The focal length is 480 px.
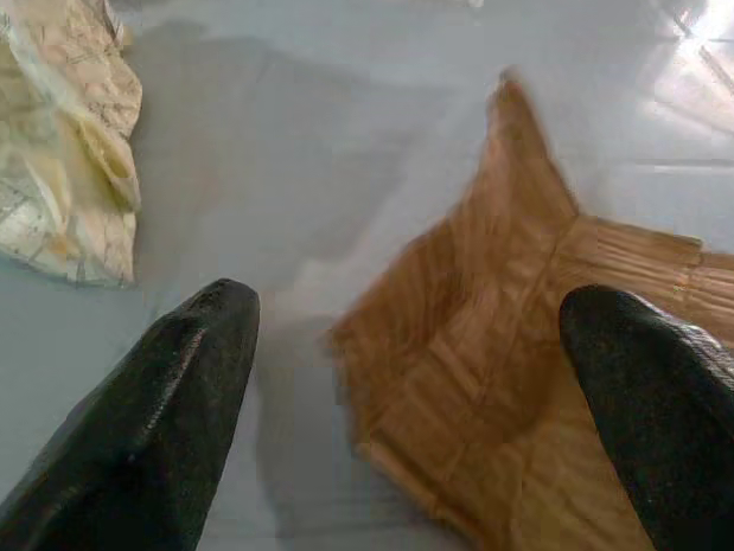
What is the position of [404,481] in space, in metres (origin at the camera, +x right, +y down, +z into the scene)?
(0.008, 0.041, 0.096)

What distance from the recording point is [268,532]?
0.09m

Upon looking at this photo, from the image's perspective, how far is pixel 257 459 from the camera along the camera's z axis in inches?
3.70

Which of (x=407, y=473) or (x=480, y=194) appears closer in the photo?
(x=407, y=473)

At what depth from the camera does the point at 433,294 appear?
0.12 metres

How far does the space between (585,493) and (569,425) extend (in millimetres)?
12

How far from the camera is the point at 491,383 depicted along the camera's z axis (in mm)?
105

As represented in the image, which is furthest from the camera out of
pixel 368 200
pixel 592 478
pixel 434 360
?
pixel 368 200

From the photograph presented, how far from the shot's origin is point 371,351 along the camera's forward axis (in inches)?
4.18

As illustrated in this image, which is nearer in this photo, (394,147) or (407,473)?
(407,473)

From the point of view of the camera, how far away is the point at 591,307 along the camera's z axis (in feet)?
0.29

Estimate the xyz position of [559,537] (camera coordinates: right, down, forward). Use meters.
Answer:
(0.035, 0.048, 0.088)

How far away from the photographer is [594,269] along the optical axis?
12.8cm

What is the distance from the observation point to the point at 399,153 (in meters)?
0.16

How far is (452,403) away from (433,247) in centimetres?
3.6

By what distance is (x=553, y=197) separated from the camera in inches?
5.29

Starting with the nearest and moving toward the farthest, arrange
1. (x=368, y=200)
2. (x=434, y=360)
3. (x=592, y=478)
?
(x=592, y=478) → (x=434, y=360) → (x=368, y=200)

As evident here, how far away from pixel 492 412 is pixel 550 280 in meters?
0.04

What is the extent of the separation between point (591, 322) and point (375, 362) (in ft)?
0.15

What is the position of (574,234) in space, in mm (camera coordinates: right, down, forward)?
(57, -12, 131)
